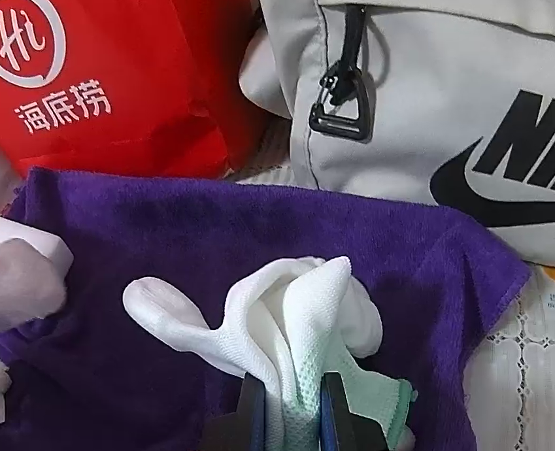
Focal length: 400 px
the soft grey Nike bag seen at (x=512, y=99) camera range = 14.2cm
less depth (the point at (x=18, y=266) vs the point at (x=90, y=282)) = the point at (x=18, y=266)
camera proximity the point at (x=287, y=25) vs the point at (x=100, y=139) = the point at (x=287, y=25)
